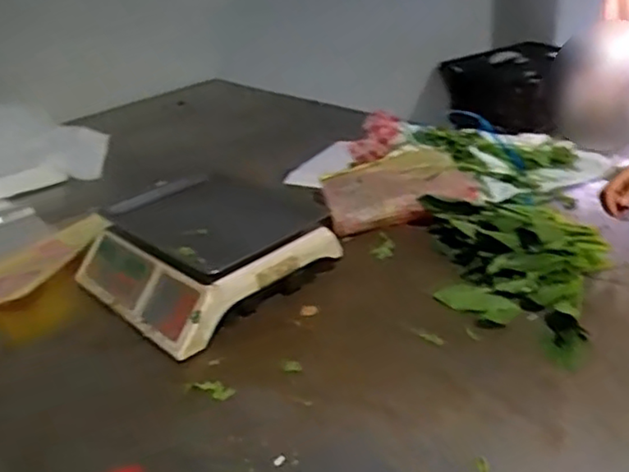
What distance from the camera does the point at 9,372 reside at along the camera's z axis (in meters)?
0.96

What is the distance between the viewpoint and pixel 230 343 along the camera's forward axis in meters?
0.93

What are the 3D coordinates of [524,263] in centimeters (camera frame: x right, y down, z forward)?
(31.1, 4.1, 96.2)

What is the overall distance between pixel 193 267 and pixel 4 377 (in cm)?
32.4

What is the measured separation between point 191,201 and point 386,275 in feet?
1.32

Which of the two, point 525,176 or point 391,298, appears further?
point 525,176

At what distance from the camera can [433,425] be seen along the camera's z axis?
75.1cm

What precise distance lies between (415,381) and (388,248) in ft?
1.17

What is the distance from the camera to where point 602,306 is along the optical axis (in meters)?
0.92

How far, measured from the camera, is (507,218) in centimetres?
100.4

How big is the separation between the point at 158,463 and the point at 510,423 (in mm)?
404

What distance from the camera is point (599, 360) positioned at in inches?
32.90

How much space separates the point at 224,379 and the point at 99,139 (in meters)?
1.09

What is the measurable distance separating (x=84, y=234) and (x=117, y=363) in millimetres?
457

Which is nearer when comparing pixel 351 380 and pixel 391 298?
pixel 351 380

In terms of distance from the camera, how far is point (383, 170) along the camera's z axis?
1.35 metres

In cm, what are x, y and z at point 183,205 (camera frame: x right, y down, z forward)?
(-24.5, -5.8, 121.5)

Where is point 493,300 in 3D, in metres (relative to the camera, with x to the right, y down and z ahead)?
(0.264, 0.095, 0.955)

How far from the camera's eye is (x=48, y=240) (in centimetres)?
136.6

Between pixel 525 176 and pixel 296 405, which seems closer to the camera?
pixel 296 405

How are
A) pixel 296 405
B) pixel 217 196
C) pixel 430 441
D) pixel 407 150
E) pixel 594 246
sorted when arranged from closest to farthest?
pixel 430 441 < pixel 296 405 < pixel 594 246 < pixel 217 196 < pixel 407 150

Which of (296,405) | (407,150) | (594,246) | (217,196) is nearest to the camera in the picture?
(296,405)

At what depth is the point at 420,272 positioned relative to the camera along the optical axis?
1069 millimetres
